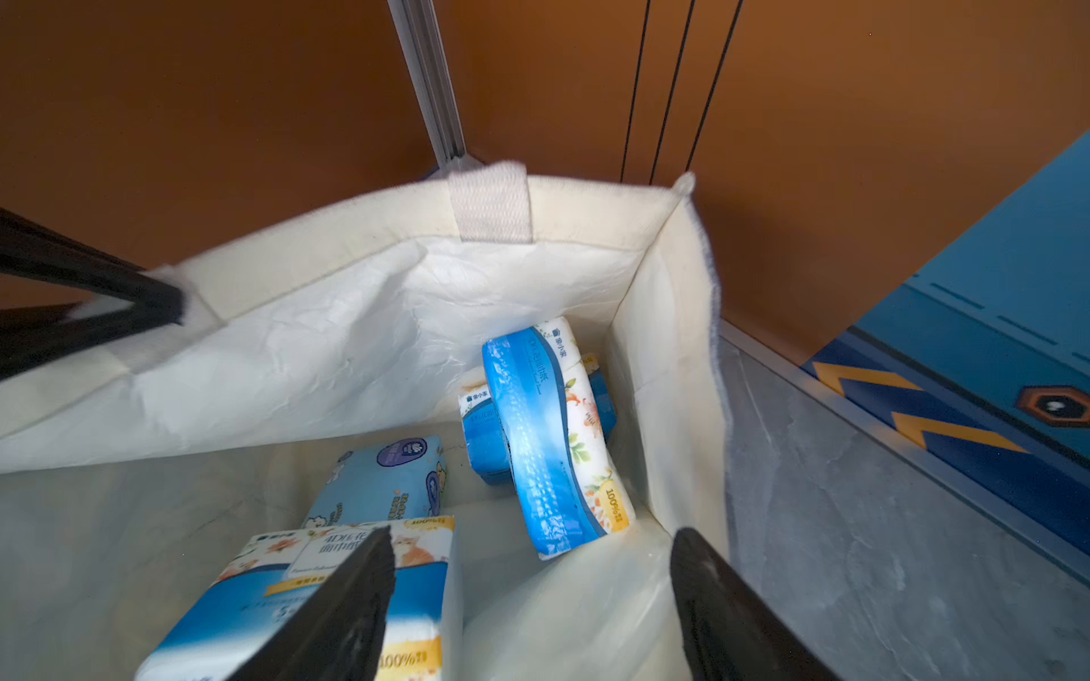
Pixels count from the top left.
Work out how far the tissue pack @ (577, 507) is from the camera's viewpoint.
A) 58 millimeters
B) 29 millimeters
C) 230 millimeters
D) 116 millimeters
C)
How much is the width of the tissue pack @ (577, 507)?
A) 206 millimeters
B) 111 millimeters
C) 60 millimeters
C)
